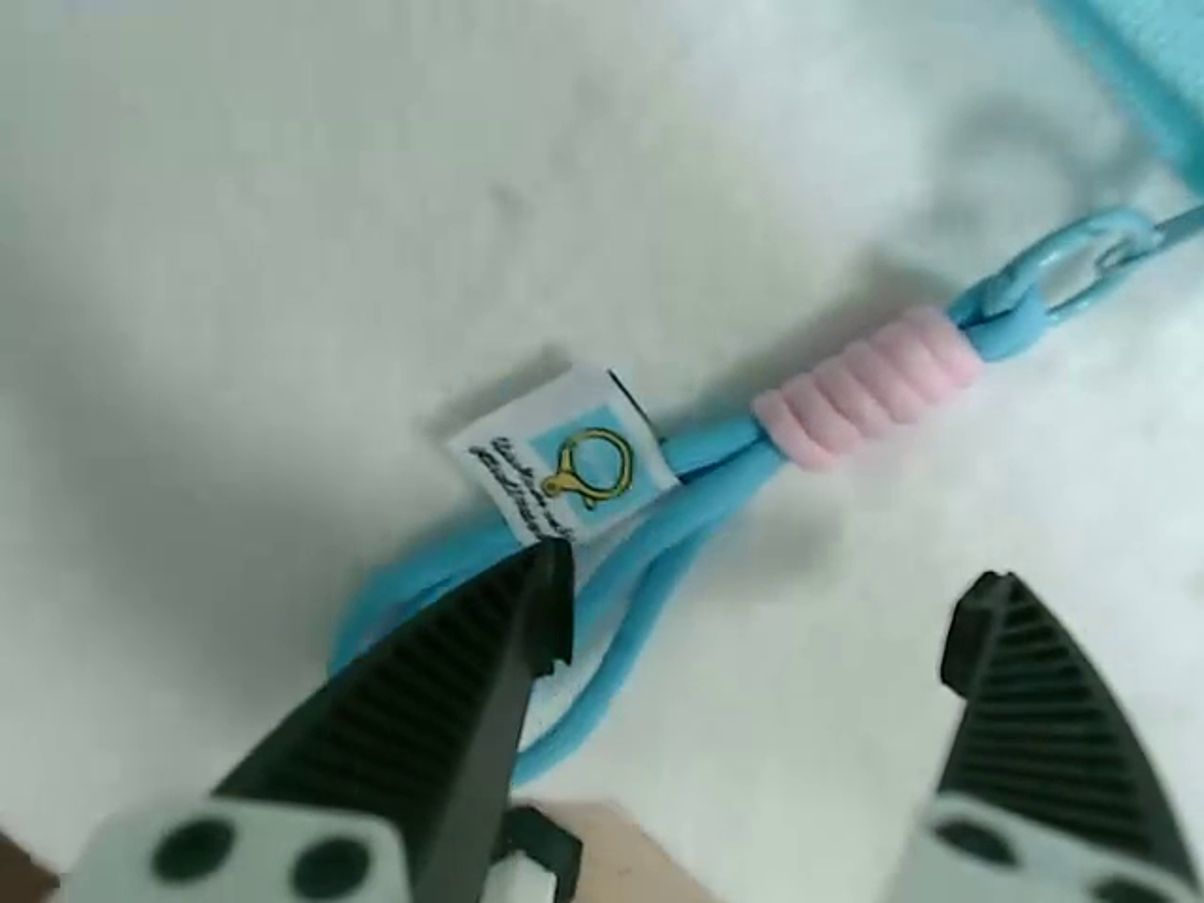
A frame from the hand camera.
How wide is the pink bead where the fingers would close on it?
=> 1.6 centimetres
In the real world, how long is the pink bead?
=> 3.4 centimetres
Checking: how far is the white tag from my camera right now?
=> 15.4 centimetres
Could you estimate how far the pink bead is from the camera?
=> 14.1 centimetres
